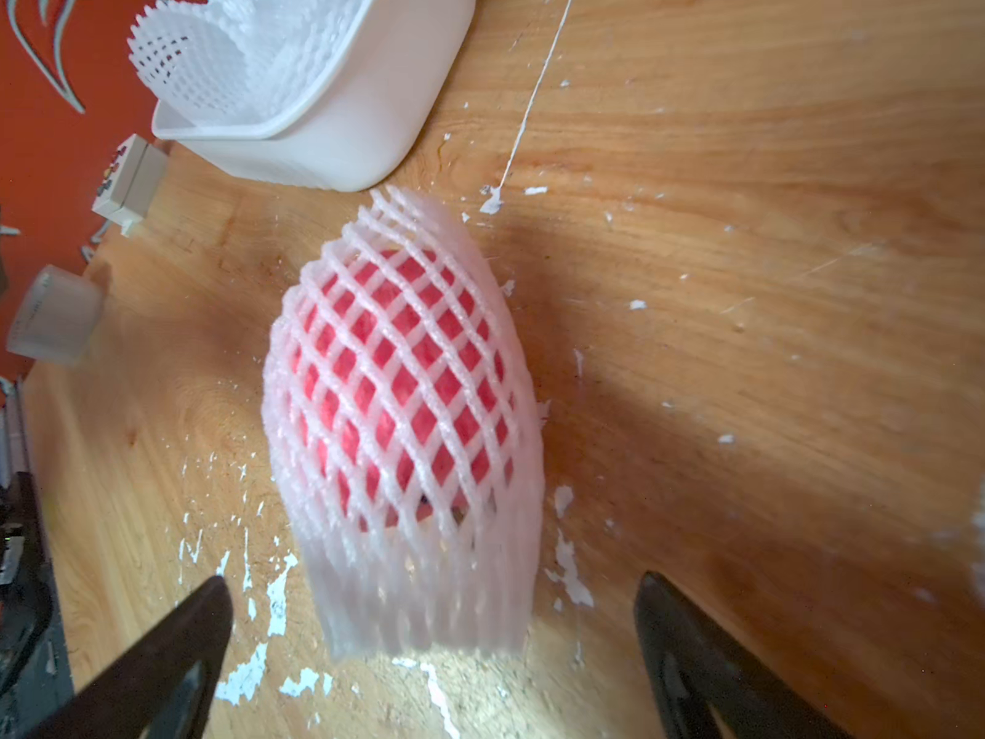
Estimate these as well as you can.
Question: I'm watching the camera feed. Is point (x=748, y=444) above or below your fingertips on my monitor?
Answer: above

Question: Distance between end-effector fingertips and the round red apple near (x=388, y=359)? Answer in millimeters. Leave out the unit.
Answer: 53

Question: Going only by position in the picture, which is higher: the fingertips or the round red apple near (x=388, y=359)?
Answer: the round red apple near (x=388, y=359)

